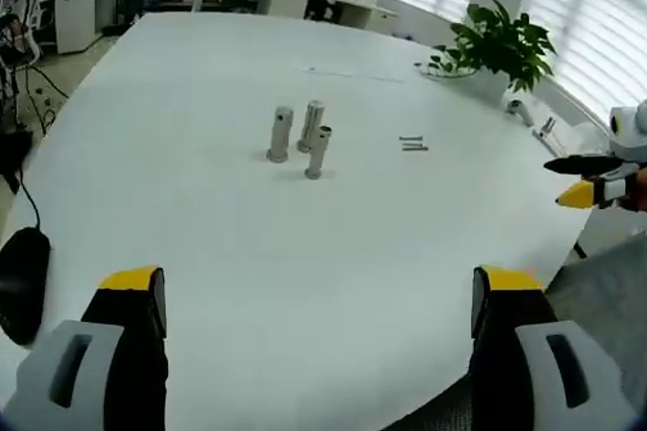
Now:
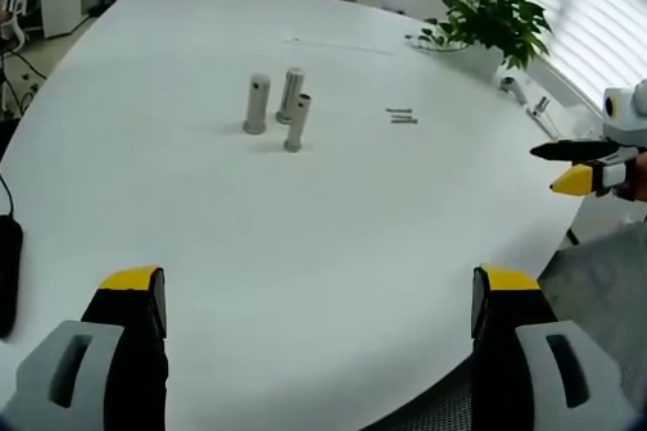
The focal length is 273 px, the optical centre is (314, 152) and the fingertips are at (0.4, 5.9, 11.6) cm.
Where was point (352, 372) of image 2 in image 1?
[358, 387]
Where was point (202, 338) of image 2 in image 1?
[211, 350]
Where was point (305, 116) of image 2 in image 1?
[326, 146]
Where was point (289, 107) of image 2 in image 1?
[310, 137]
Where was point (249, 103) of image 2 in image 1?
[273, 133]
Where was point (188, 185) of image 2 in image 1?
[209, 209]
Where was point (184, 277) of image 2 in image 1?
[196, 291]
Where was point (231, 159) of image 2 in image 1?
[253, 186]
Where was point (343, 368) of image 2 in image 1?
[349, 383]
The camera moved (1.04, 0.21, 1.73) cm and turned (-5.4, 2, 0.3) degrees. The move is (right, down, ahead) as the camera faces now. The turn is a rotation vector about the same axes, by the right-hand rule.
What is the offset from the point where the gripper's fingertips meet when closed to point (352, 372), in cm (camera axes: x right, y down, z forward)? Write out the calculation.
Same point in image 1: (358, 387)
Lens distortion: too large to triangulate
Depth ~ 13.9 cm
Right of the camera ~ 2.5 cm
Down from the camera ~ 15.0 cm
From the fingertips = (right, down, depth) - fingertips = (2.5, 15.0, 13.9) - (0.4, 5.9, 11.6) = (2.1, 9.1, 2.3) cm
Between the fingers? no
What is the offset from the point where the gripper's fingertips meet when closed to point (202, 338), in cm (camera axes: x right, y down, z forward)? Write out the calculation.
Same point in image 1: (211, 350)
Lens distortion: too large to triangulate
Depth ~ 13.5 cm
Right of the camera ~ -7.3 cm
Down from the camera ~ 12.0 cm
From the fingertips = (right, down, depth) - fingertips = (-7.3, 12.0, 13.5) - (0.4, 5.9, 11.6) = (-7.7, 6.1, 1.9) cm
Between the fingers? no
